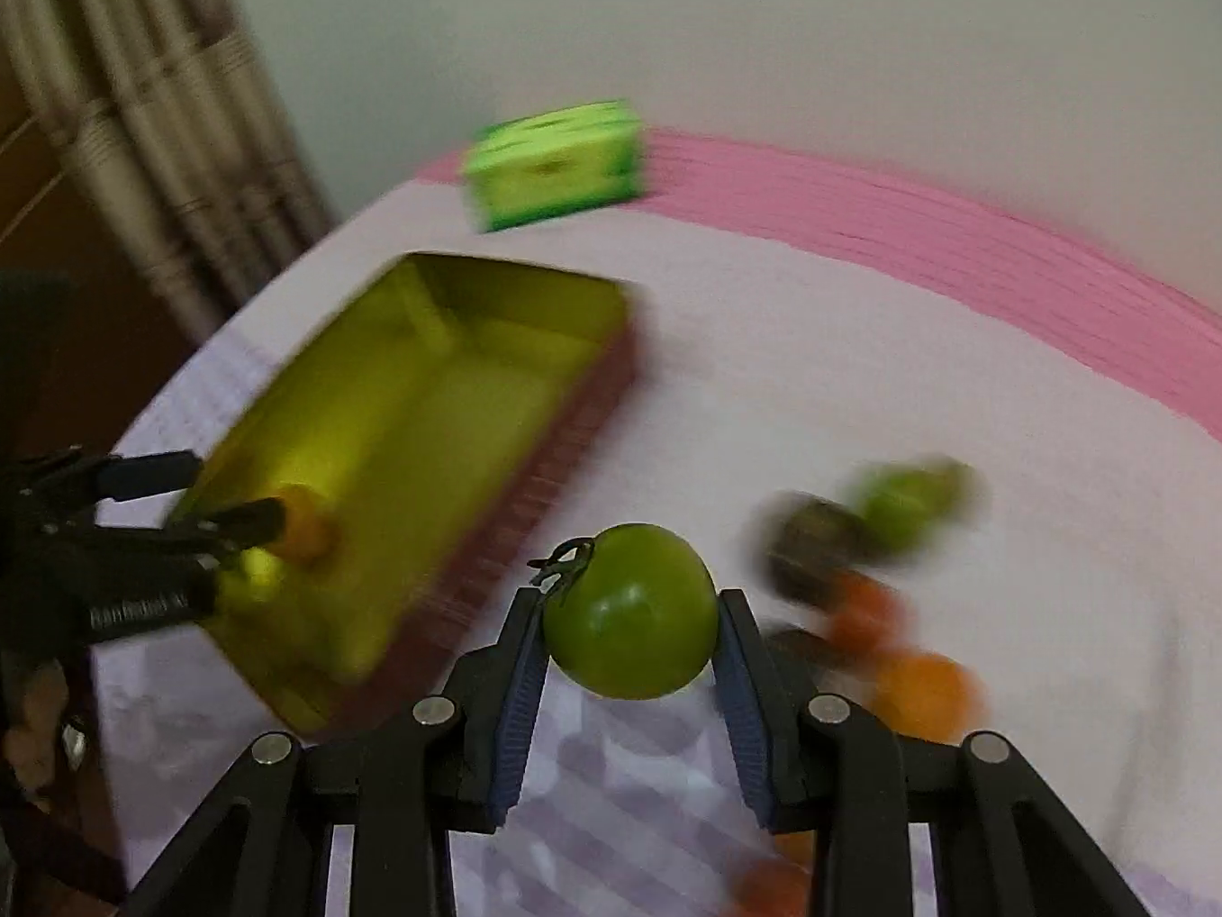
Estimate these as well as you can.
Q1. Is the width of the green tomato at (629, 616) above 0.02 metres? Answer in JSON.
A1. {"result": true}

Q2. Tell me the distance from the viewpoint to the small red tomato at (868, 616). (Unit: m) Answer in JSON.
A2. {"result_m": 0.167}

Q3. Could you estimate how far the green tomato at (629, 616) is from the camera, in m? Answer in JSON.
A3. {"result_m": 0.098}

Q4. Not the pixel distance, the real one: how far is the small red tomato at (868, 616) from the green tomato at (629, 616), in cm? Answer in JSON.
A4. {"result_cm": 10.8}

